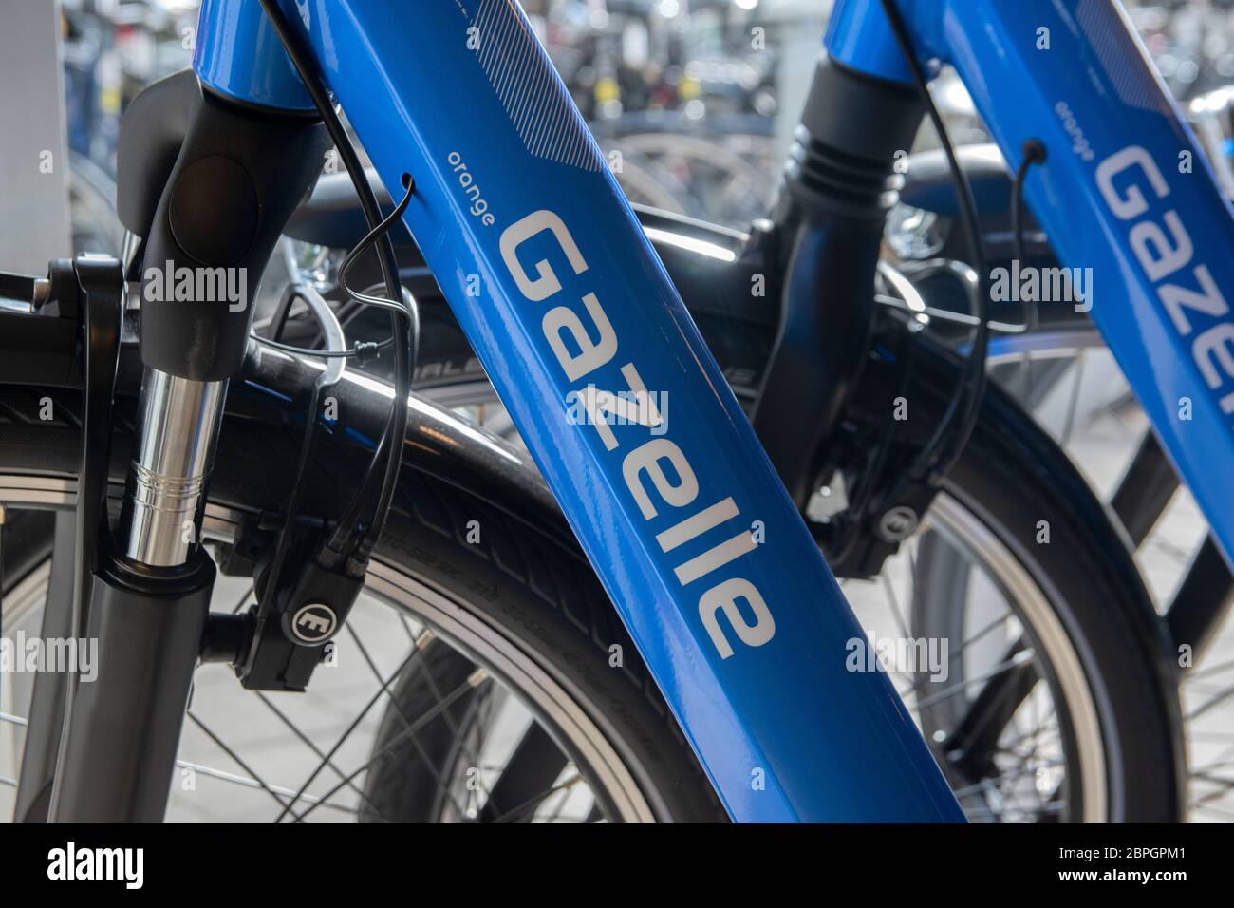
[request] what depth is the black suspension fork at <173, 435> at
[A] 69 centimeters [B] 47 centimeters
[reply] A
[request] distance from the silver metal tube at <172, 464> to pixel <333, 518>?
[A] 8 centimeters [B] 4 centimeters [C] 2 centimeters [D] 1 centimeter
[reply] A
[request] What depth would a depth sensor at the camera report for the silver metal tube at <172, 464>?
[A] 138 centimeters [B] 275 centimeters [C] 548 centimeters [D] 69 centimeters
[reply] D
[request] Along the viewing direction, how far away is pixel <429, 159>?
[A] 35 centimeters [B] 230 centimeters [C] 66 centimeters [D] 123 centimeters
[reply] C
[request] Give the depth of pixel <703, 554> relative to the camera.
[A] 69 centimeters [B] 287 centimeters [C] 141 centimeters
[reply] A
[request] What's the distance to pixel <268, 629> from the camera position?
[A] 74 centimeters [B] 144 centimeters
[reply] A
